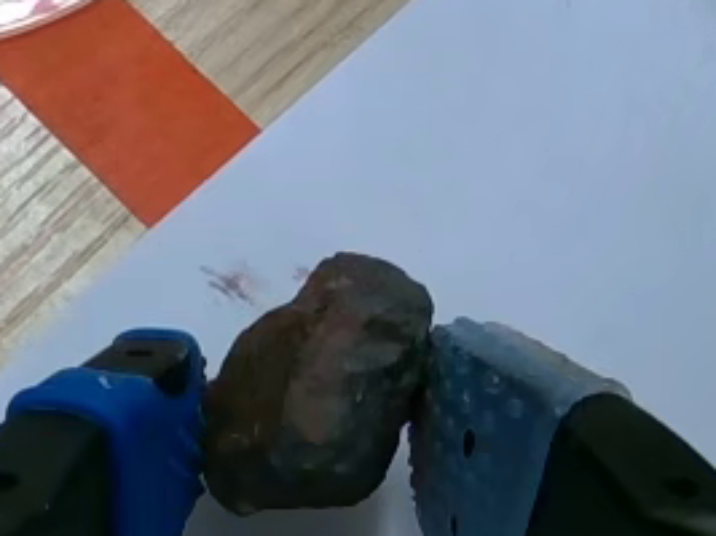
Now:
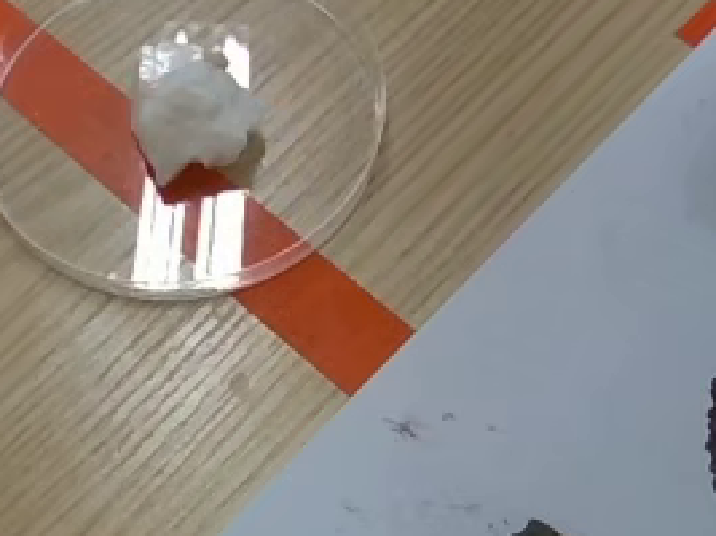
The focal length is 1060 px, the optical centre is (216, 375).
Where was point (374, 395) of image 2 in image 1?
[186, 227]
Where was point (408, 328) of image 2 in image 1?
[250, 125]
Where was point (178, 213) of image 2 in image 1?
out of view
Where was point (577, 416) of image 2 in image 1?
[498, 281]
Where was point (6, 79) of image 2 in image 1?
out of view
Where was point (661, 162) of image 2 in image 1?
out of view
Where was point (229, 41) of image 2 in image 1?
out of view
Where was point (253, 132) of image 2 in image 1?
out of view
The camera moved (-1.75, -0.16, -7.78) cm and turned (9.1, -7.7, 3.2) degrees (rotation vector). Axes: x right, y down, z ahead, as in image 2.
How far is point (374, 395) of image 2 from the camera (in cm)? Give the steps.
Same point in image 1: (186, 227)
Lens distortion: small
Corrected for the turn = (186, 227) rotated by (-9.1, 7.7, -3.2) degrees = (325, 394)
Disparity in x = 325 - 374 = -49 px
Pixels from centre = 325 - 216 = 109 px
Depth = (focal length * move right - pixels from centre * move ahead) / disparity = (1060 * (-1.75) - 109 * (-7.78)) / (-49) = (-1855 - (-848.02)) / (-49) = -1006.98 / (-49) = 20.6 cm
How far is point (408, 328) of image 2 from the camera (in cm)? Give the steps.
Same point in image 1: (250, 125)
Lens distortion: small
Corrected for the turn = (250, 125) rotated by (-9.1, 7.7, -3.2) degrees = (382, 290)
Disparity in y = 290 - 328 = -38 px
Pixels from centre = 290 - 375 = -85 px
Depth = (focal length * move down - pixels from centre * move ahead) / disparity = (1060 * (-0.16) - (-85) * (-7.78)) / (-38) = (-169.6 - 661.3) / (-38) = -830.9 / (-38) = 21.9 cm
